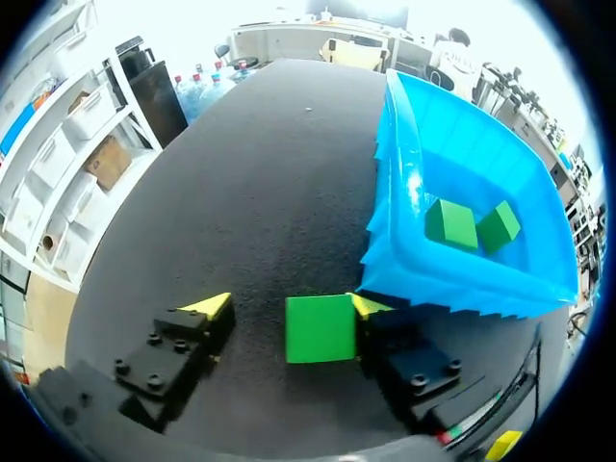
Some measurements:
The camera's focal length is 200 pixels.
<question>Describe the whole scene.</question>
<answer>A gripper with dark jaws and yellow tips reaches over a dark tabletop, with a green block between its jaws. A blue bin holding more green blocks sits to the right. Behind are white shelves with storage bins, clear bottles, and a bright workspace with desks and a person.</answer>
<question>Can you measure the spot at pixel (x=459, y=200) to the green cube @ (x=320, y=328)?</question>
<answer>160 millimetres</answer>
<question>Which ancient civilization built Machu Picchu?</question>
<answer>The Inca</answer>
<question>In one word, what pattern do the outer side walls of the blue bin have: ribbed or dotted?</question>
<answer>Ribbed</answer>
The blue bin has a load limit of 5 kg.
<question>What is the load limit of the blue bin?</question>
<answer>The load limit of the blue bin is 5 kg.</answer>
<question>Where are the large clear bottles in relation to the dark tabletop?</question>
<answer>They are beside the far left edge of the dark tabletop.</answer>
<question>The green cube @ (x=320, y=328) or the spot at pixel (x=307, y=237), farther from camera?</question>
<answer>the spot at pixel (x=307, y=237)</answer>
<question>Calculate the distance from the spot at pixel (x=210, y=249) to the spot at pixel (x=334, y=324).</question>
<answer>91 millimetres</answer>
